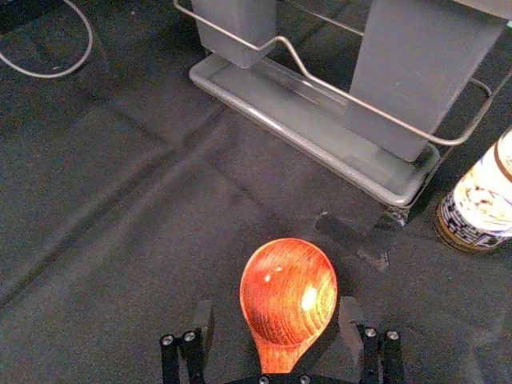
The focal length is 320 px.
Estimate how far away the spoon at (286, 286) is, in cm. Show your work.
True size ≈ 6.8 cm
Endpoints: (272, 241), (307, 349)
Size in pixels = √((307 - 272)² + (349 - 241)²) = 114 px
Depth = focal length × true size / size in pixels = 320 × 6.8 / 114 = 19.1 cm
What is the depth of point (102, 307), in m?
0.227
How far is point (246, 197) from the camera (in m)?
0.261
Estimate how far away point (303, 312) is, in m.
0.194
